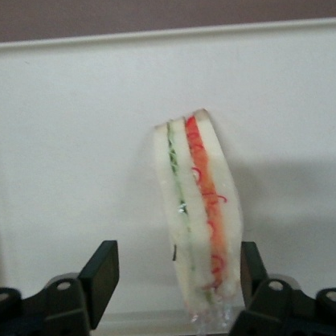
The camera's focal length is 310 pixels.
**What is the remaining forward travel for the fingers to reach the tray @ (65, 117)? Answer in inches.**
4.5 inches.

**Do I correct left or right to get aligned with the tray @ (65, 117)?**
Left.

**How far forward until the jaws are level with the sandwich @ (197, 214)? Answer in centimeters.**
4.3 centimeters.

